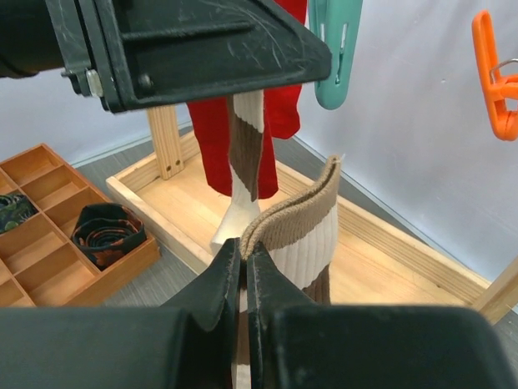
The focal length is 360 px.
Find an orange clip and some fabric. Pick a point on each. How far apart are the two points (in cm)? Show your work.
Orange clip: pixel (517, 87), depth ≈ 15.2 cm
Fabric: pixel (109, 231), depth ≈ 53.5 cm
Offset across the image ≈ 33.3 cm
Depth offset = 53.5 - 15.2 = 38.3 cm
Straight-line distance = sqrt(offset across the image^2 + depth offset^2) = sqrt(33.3^2 + 38.3^2) = 50.8 cm
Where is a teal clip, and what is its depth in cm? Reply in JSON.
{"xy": [340, 21], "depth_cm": 15.8}
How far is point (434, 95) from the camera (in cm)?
50.6
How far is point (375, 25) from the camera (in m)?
0.54
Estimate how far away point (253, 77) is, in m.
0.14
